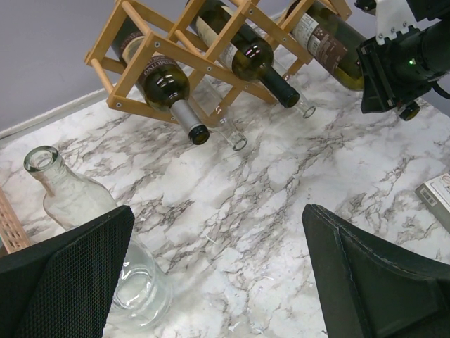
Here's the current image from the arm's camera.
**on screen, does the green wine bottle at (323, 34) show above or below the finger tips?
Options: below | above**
above

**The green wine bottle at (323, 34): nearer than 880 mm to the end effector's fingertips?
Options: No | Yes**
Yes

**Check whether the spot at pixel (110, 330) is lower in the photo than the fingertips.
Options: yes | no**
yes

